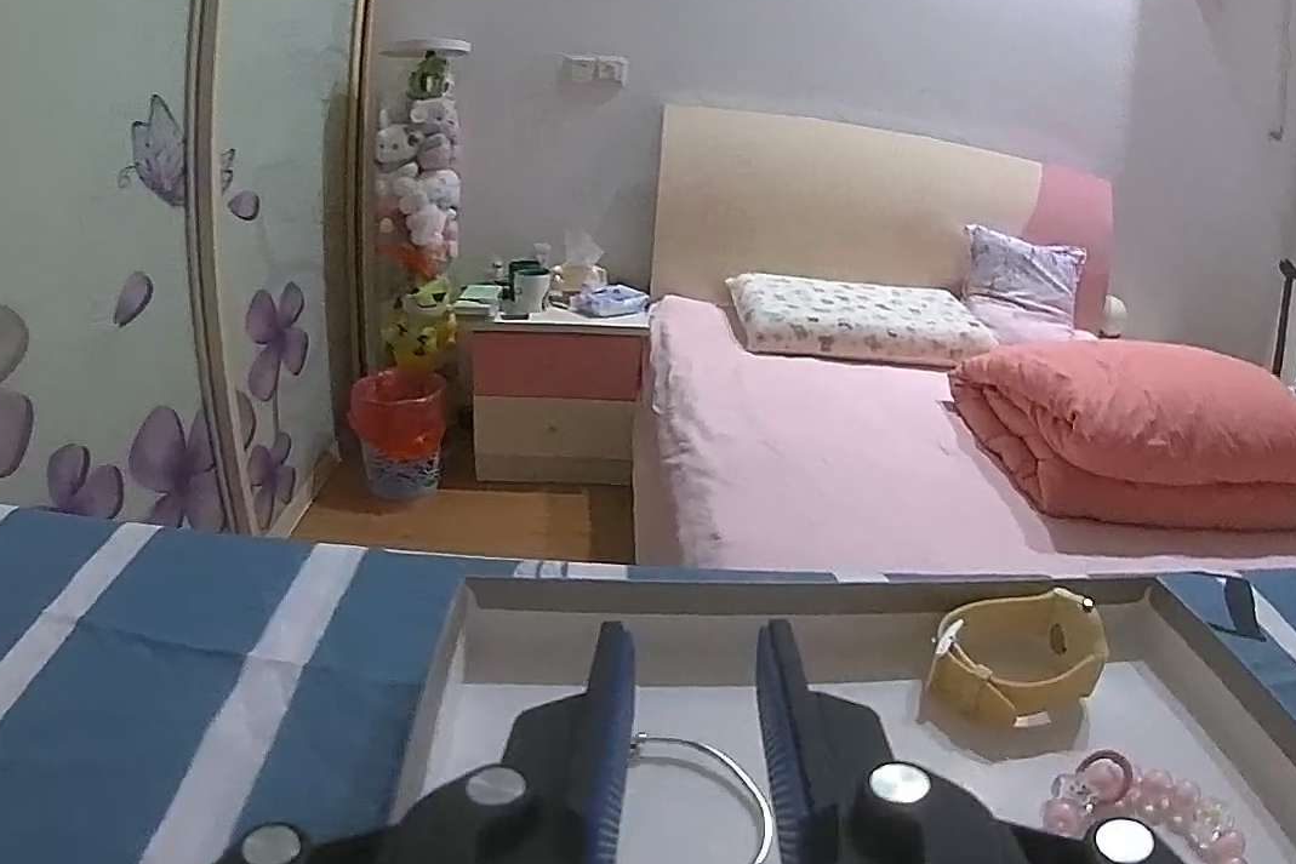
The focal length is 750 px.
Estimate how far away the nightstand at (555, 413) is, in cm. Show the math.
Physical span ≈ 45.8 cm
Edges: (554, 481), (559, 307)
Apparent span = sqrt((559 - 554)^2 + (481 - 307)^2) = 174 px
Distance = focal length * physical span / apparent span = 750 * 45.8 / 174 = 197.4 cm
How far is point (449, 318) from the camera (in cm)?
189.7
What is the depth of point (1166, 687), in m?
0.286
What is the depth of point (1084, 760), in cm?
23.6
